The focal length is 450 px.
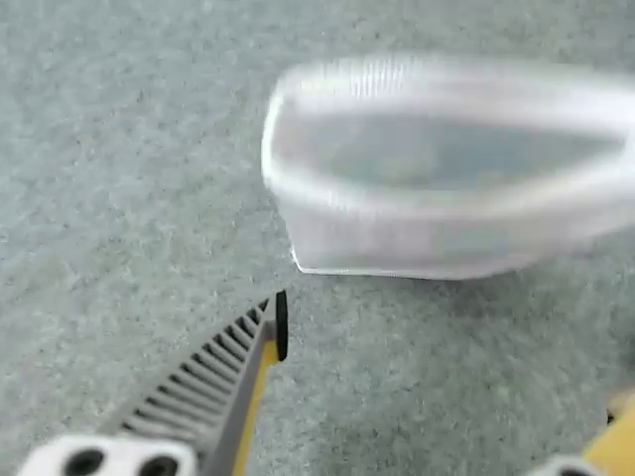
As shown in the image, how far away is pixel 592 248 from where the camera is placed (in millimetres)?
314

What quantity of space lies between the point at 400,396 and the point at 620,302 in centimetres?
16.2

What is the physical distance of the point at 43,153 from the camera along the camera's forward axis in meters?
0.34

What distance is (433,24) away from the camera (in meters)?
0.36

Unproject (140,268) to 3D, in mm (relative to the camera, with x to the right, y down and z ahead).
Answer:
(-116, 25, 316)

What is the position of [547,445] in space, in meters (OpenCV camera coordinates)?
(0.152, 0.136, 0.287)

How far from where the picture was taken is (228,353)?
0.347 ft

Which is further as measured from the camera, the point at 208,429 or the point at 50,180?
the point at 50,180

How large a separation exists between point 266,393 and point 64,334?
14.2 centimetres

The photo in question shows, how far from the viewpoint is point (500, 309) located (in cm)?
30.5

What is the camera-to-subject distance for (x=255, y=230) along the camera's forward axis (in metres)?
0.32

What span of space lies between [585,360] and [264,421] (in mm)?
214

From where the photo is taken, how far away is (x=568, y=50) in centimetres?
34.8

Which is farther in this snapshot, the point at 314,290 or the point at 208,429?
the point at 314,290

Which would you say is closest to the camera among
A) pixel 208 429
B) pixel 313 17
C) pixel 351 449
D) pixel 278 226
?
pixel 208 429

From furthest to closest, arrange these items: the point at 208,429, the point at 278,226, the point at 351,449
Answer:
1. the point at 278,226
2. the point at 351,449
3. the point at 208,429

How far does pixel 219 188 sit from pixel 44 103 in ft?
0.51

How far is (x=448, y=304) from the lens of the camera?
306 mm

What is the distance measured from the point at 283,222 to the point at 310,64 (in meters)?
0.13

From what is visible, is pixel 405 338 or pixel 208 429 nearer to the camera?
pixel 208 429

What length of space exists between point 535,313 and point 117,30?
376 millimetres

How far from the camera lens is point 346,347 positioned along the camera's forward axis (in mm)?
301

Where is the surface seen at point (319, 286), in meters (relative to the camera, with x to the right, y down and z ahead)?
(0.009, 0.037, 0.310)
